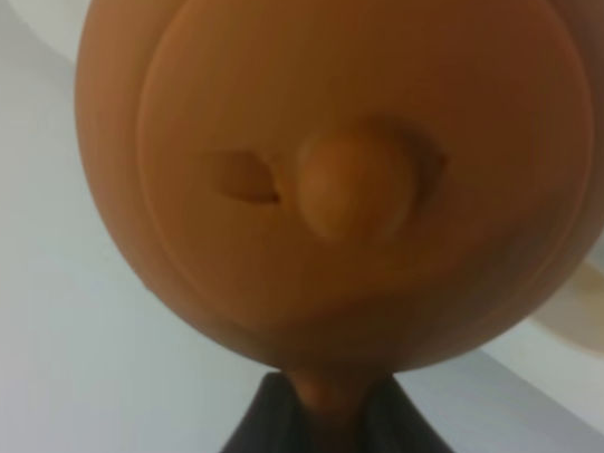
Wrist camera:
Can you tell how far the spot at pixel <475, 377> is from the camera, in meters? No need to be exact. 0.34 m
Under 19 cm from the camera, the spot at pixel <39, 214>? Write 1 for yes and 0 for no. 0
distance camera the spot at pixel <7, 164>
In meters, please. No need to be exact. 0.42 m
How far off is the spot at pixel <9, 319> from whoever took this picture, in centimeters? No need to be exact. 40 cm
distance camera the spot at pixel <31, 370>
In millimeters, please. 399 mm
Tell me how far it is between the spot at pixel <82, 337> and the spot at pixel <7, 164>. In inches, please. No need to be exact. 5 in
